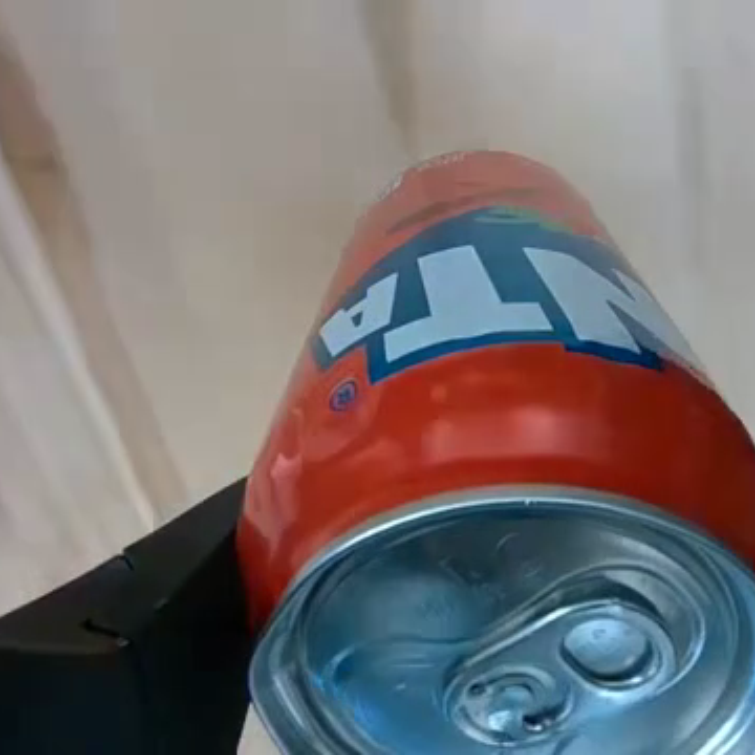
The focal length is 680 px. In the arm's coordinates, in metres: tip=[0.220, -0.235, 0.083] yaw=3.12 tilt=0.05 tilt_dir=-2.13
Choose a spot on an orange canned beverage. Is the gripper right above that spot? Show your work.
Orange canned beverage: pixel (516, 399)
Where the gripper would land: (488, 501)
Gap right in the picture: about -0.002 m
Gap up in the picture: about 0.029 m
Picture right, in the arm's axes = (cos(yaw), sin(yaw)) = (cos(3.12), sin(3.12)) = (-1.000, 0.022)
Picture up, in the arm's axes = (-sin(yaw), cos(yaw)) = (-0.022, -1.000)
Move = gap right * picture right + gap up * picture up = -0.002 * (-1.000, 0.022) + 0.029 * (-0.022, -1.000) = (0.001, -0.029) m
Goal = tip + move = (0.220, -0.235) + (0.001, -0.029) = (0.221, -0.264) m
Length of the move = sqrt(0.001^2 + (-0.029)^2) = 0.029 m
Lined up (within 0.02 m)? 0.029 >= 0.02, so no
